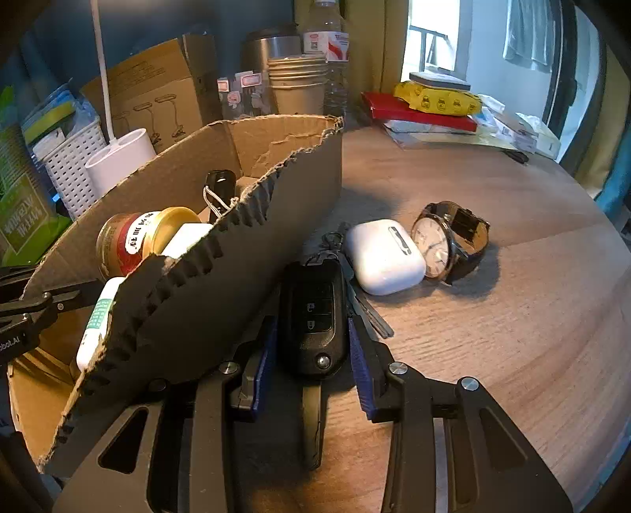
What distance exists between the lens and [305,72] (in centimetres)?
21.3

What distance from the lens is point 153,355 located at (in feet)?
0.211

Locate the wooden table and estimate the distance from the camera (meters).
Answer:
[512, 336], 0.113 meters

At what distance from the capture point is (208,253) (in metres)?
0.078

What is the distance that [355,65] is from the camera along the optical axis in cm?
30.6

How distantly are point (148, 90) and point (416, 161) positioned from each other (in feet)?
1.104

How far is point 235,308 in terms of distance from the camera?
0.107 metres

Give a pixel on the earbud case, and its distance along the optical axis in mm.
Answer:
(383, 257), 136 mm

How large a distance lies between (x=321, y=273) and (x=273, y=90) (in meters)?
0.240

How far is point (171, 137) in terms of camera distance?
0.248 meters

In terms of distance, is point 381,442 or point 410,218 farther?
point 410,218

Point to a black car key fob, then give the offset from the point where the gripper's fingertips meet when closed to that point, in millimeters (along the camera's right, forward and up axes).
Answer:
(315, 315), offset (1, -12, 9)

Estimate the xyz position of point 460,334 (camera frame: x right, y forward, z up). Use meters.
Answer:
(0.089, 0.121, -0.045)

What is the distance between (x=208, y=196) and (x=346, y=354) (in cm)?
15.8

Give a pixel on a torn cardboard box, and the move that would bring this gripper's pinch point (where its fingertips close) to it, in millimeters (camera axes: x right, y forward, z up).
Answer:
[236,267], offset (-32, -32, 33)

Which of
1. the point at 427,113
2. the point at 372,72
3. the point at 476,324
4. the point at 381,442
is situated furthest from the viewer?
the point at 372,72

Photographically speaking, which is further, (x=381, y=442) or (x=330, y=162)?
(x=330, y=162)

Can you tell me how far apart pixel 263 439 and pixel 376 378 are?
0.227 feet

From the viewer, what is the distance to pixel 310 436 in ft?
0.299

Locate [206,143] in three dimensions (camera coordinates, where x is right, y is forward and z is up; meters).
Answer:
(-0.094, 0.186, 0.103)

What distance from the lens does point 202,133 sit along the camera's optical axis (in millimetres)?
179
